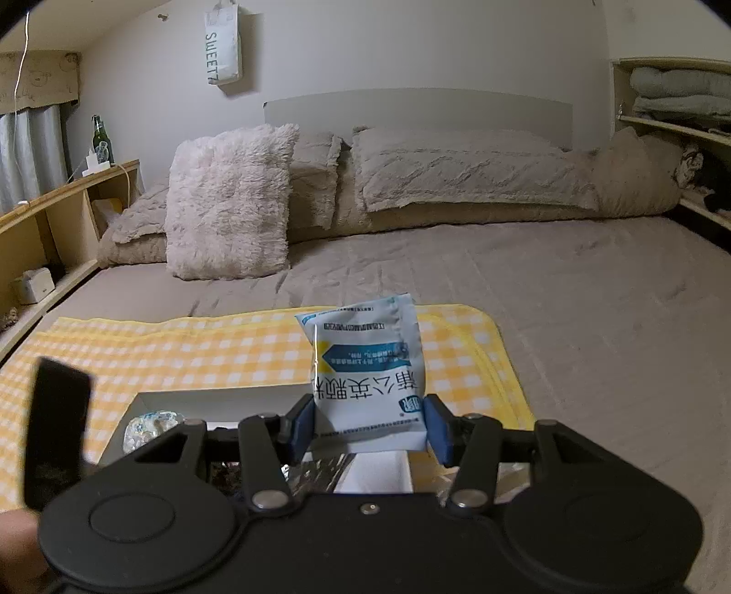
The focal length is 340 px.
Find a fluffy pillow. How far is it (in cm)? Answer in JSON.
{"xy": [229, 201], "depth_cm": 67.4}
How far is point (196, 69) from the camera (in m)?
0.857
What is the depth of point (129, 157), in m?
0.999
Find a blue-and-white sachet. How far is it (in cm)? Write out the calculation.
Position in the image: (370, 366)
Edge pixels: (313, 387), (424, 370)
Size in the image = √((424 − 313)² + (387 − 370)²) = 112 px
Physical size ≈ 4.6 cm
Distance from the camera = focal length × physical size ÷ size in the image = 340 × 4.6 ÷ 112 = 14.0 cm
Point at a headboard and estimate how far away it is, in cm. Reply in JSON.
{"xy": [411, 109], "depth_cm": 101.3}
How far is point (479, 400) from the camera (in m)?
0.370
